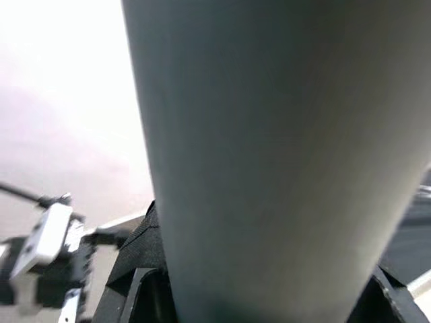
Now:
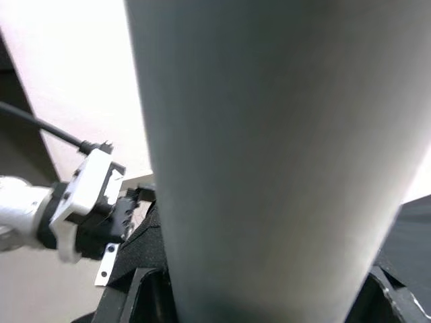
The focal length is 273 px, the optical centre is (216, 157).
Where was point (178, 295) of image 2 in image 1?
on the gripper
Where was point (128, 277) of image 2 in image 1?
on the gripper
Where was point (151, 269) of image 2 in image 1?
on the gripper
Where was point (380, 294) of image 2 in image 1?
on the gripper
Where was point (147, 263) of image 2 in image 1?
on the gripper
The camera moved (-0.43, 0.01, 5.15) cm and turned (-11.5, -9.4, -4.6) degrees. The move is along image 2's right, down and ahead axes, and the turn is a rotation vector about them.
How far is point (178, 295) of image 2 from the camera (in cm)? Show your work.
Same point in image 1: it moves with the camera, so can't triangulate
Estimated depth ≈ 6.6 cm
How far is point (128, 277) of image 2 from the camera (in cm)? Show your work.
Same point in image 1: it moves with the camera, so can't triangulate
Estimated depth ≈ 6.2 cm
